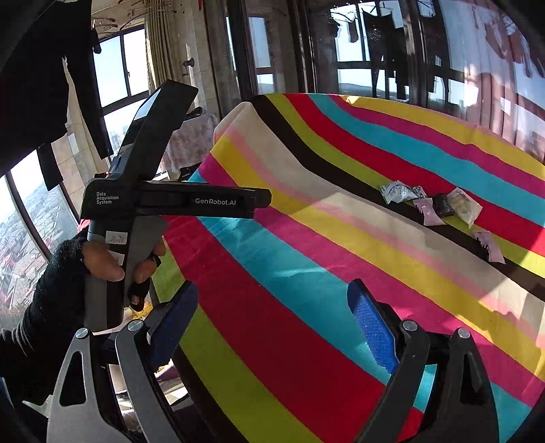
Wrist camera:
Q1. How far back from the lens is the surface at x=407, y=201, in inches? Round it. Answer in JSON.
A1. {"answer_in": 13}

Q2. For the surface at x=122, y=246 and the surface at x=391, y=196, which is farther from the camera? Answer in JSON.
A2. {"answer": "surface at x=391, y=196"}

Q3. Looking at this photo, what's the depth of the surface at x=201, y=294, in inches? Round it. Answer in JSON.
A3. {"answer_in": 9}

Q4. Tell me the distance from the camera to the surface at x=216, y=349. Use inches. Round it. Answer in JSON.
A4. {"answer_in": 6}

